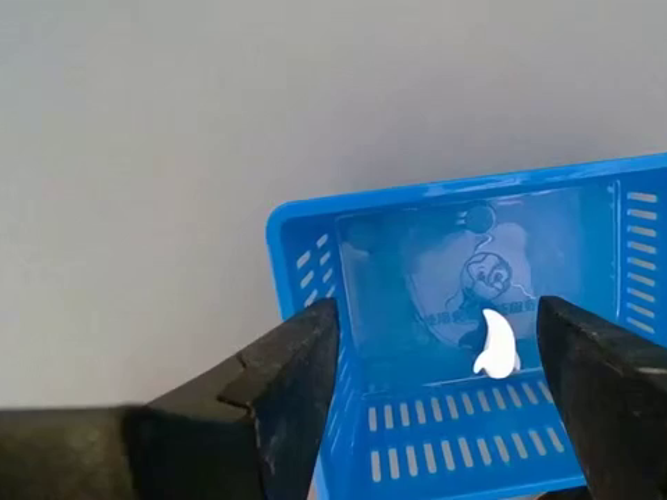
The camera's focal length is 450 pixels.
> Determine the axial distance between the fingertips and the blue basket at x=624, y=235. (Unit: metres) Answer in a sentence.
The approach-axis offset between the TCP and the blue basket at x=624, y=235 is 0.09 m.
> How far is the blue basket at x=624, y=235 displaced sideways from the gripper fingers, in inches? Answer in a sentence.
For the fingers to line up with the blue basket at x=624, y=235, the hand should shift 4 in to the right.
